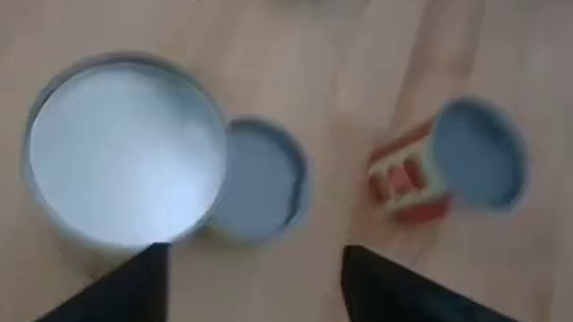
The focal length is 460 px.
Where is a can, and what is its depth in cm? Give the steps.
Position in the image: (451, 164)
Endpoints: (437, 114), (451, 206)
Size in pixels = √((451 − 437)² + (206 − 114)²) = 93 px
True size ≈ 5.0 cm
Depth = focal length × true size ÷ size in pixels = 460 × 5.0 ÷ 93 = 24.7 cm
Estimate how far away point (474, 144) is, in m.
0.24
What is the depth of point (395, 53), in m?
0.32
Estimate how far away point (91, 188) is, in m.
0.14
